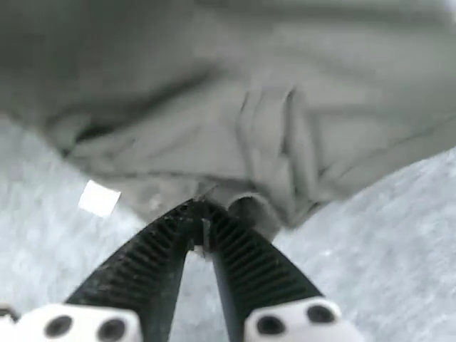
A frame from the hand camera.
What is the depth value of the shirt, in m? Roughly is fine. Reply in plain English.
The shirt has a depth from the camera of 0.16m.

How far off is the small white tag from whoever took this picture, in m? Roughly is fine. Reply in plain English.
The estimated depth of the small white tag from the camera is 0.18m.

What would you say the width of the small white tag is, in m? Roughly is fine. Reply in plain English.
Measured across, the small white tag comes to 0.02m.

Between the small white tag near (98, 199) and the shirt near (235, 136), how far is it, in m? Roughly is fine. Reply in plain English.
The shirt and the small white tag are 0.08m apart.

